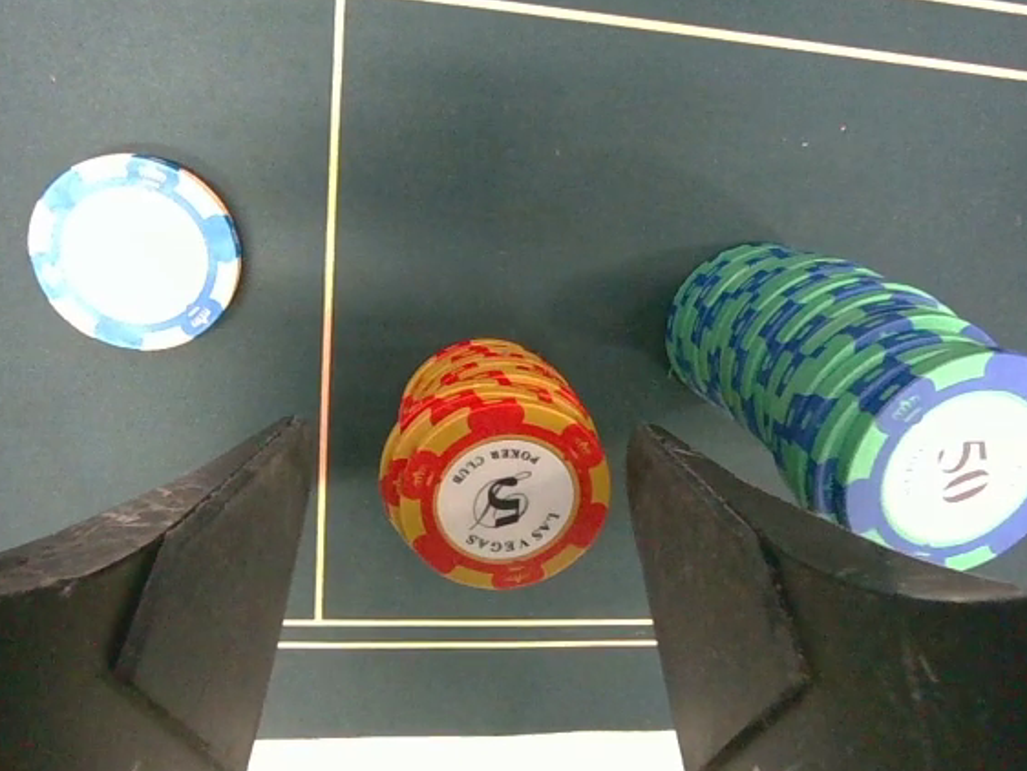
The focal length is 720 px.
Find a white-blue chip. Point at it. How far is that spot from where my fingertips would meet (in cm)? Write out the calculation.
Where the fingertips would meet: at (469, 437), depth ~ 14.9 cm
White-blue chip: at (132, 240), depth ~ 14.2 cm
Ahead = object depth - fingertip depth = 14.2 - 14.9 = -0.7 cm
Right of the fingertips ~ -6.7 cm
Down from the fingertips ~ -4.0 cm
Distance = sqrt(ahead**2 + right**2 + down**2) = sqrt((-0.7)**2 + (-6.7)**2 + (-4.0)**2) = 7.8 cm
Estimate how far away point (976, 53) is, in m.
0.158
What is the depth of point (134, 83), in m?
0.139
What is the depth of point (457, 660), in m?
0.197
